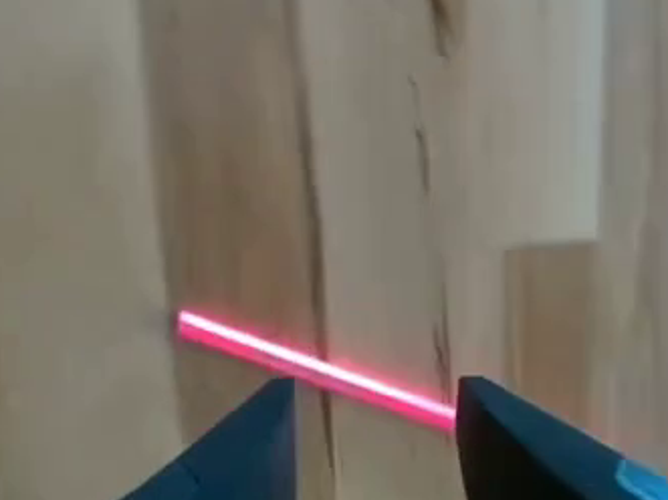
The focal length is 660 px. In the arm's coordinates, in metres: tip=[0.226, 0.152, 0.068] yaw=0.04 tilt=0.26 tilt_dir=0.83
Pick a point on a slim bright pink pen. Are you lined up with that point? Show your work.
Slim bright pink pen: pixel (313, 365)
Where the gripper would land: (307, 305)
Gap right in the image ≈ 0.002 m
Gap up in the image ≈ -0.019 m
Image right, in the arm's axes = (cos(yaw), sin(yaw)) = (cos(0.04), sin(0.04)) = (0.999, 0.040)
Image up, in the arm's axes = (-sin(yaw), cos(yaw)) = (-0.040, 0.999)
Move = gap right × image right + gap up × image up = 0.002 × (0.999, 0.040) + (-0.019) × (-0.040, 0.999) = (0.003, -0.019) m
Goal = tip + move = (0.226, 0.152) + (0.003, -0.019) = (0.229, 0.133) m
Length of the move = √(0.003² + (-0.019)²) = 0.019 m
Lined up (within 0.02 m)? 0.019 < 0.02, so yes
